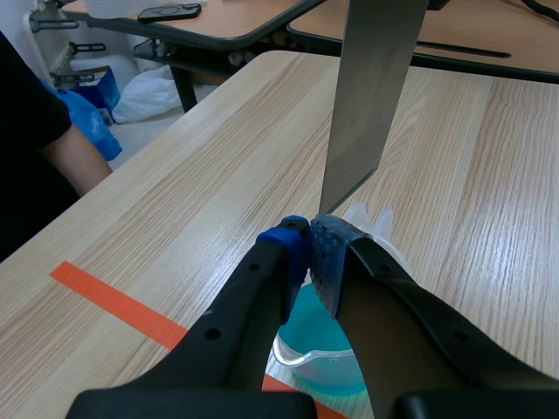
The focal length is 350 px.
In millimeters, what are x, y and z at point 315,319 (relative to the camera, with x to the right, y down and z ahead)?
(24, 74, 247)

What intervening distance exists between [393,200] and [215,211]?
0.193 m

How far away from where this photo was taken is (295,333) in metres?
0.241

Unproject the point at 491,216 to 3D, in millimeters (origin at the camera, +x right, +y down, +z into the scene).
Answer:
(207, 0, 337)

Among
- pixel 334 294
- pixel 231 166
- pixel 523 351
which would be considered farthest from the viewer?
pixel 231 166

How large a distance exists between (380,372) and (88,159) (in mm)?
628

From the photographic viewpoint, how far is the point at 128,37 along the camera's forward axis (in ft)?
6.869

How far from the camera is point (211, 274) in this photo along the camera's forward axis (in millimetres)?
324

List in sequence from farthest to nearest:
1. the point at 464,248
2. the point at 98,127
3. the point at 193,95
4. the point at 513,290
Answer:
the point at 98,127 > the point at 193,95 > the point at 464,248 > the point at 513,290

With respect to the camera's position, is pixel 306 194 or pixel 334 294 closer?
pixel 334 294

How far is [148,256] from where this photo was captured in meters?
0.345

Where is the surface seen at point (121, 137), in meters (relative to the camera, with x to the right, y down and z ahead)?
(-0.894, -0.442, 1.901)

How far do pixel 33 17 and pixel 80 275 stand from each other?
207.0cm

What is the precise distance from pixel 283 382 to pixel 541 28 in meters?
0.749

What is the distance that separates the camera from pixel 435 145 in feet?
1.379

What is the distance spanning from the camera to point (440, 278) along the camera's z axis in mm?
297

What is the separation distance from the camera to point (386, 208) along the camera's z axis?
35.8cm

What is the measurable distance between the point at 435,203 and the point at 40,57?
2.186 meters

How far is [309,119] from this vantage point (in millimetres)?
486

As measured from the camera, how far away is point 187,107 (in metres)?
1.475

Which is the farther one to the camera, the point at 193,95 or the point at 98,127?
the point at 98,127

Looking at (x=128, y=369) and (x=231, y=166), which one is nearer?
(x=128, y=369)

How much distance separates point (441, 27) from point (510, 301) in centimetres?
59.4
